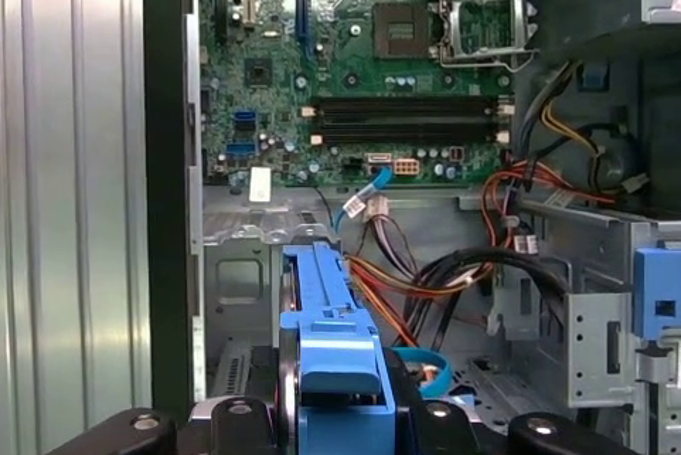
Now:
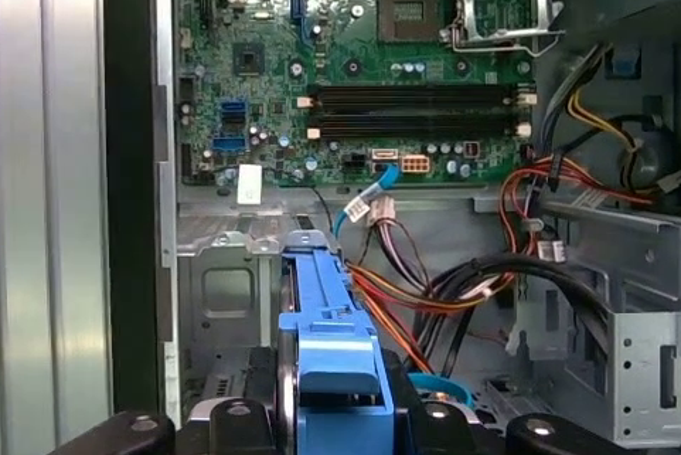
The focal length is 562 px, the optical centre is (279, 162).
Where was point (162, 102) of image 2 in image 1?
[191, 113]
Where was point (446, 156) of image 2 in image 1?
[434, 160]
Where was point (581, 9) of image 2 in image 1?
[553, 30]
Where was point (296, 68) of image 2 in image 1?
[301, 81]
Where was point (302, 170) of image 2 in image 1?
[305, 172]
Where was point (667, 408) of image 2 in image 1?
[612, 374]
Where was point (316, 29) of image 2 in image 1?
[319, 46]
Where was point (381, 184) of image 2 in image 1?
[376, 185]
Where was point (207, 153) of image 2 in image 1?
[221, 157]
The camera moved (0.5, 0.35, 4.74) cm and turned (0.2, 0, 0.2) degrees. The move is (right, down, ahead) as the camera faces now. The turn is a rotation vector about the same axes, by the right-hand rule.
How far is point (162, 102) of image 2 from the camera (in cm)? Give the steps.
Same point in image 1: (191, 113)
Lens distortion: small
Without the rotation = (191, 113) rotated by (-0.2, 0, -0.2) degrees = (191, 115)
Disparity in x = 191 - 162 = 29 px
Pixels from centre = 191 - 279 = -88 px
Depth = (focal length * move right - pixels from centre * move ahead) / disparity = (562 * 0.5 - (-88) * 4.74) / 29 = (281 - (-417.12)) / 29 = 698.12 / 29 = 24.1 cm
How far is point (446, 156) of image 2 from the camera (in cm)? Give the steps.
Same point in image 1: (434, 160)
Lens distortion: small
Without the rotation = (434, 160) rotated by (-0.2, 0, -0.2) degrees = (434, 161)
Disparity in x = 434 - 446 = -12 px
Pixels from centre = 434 - 279 = 155 px
Depth = (focal length * move right - pixels from centre * move ahead) / disparity = (562 * 0.5 - 155 * 4.74) / (-12) = (281 - 734.7) / (-12) = -453.7 / (-12) = 37.8 cm
